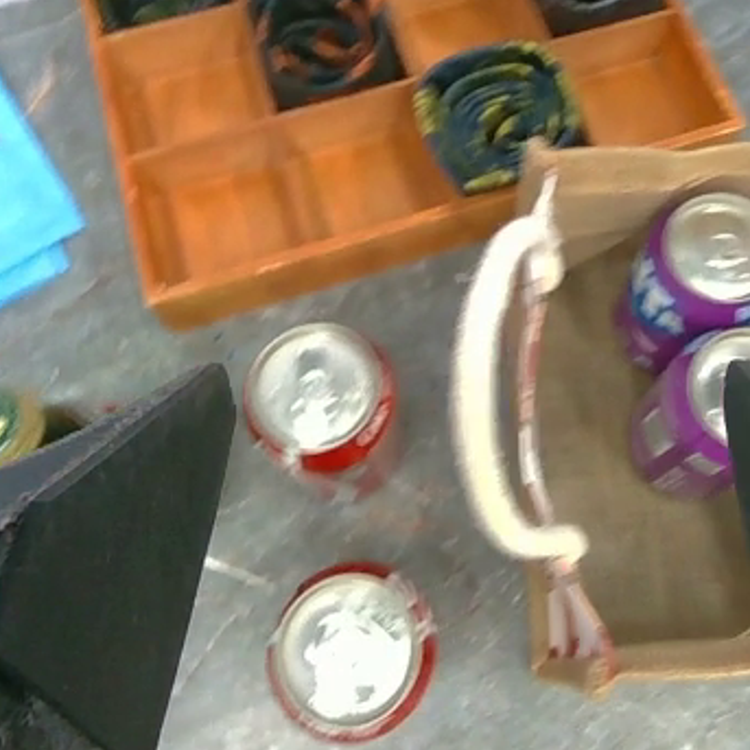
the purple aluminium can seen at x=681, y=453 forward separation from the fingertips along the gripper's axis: 9.9 cm
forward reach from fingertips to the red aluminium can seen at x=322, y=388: 10.9 cm
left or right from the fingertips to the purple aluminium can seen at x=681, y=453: right
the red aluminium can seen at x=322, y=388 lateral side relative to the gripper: left
